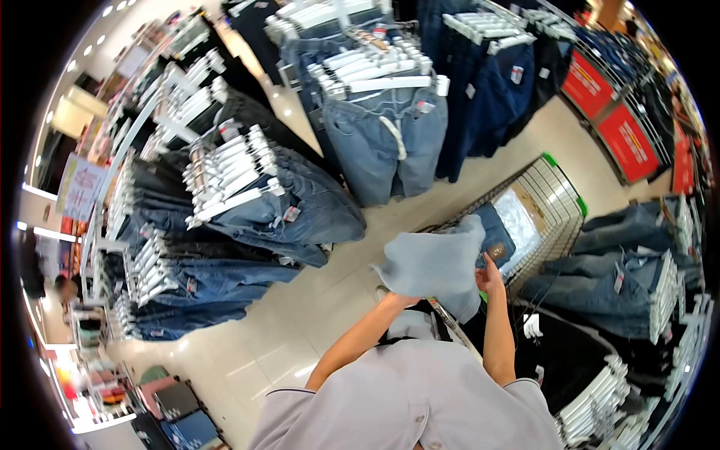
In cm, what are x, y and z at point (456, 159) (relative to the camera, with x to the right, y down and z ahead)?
(53.1, -50.2, 130.4)

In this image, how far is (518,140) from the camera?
1.449 meters

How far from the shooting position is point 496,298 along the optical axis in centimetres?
53.4

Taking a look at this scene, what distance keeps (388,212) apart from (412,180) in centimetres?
37.2

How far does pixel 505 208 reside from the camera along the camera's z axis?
1.036 m

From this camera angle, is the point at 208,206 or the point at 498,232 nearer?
the point at 208,206

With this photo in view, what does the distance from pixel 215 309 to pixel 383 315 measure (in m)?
1.356

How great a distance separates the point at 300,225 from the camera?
0.813 m

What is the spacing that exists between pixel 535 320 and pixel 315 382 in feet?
2.831

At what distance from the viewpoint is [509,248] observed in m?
0.946

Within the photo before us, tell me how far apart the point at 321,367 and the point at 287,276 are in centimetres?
119.1

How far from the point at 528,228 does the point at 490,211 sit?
0.300m

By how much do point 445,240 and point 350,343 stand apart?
0.836 ft

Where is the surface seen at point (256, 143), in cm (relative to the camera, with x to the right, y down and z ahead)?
(-29.8, -25.1, 50.7)

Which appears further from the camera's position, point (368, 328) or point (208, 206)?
point (208, 206)

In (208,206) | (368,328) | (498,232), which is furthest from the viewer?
(498,232)

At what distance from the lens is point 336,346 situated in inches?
16.15

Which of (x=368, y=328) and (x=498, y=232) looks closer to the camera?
(x=368, y=328)

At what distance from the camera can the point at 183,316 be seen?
0.905 m

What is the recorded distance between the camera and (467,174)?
1.543 meters

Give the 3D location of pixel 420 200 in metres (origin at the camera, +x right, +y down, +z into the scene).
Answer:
(0.340, -0.274, 1.541)

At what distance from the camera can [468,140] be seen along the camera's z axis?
3.704 feet

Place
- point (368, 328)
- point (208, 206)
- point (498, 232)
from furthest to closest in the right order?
1. point (498, 232)
2. point (208, 206)
3. point (368, 328)
